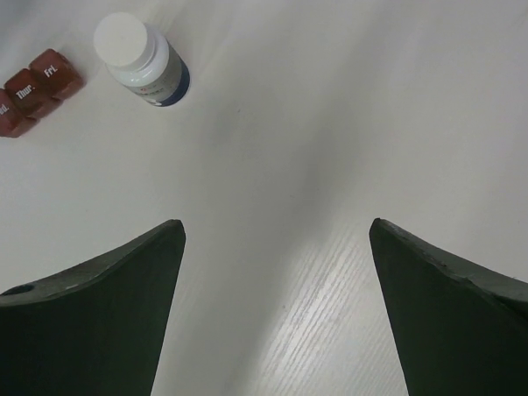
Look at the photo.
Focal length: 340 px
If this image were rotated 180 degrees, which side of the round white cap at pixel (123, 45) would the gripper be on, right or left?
left
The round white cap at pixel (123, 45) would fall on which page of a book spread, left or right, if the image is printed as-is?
left
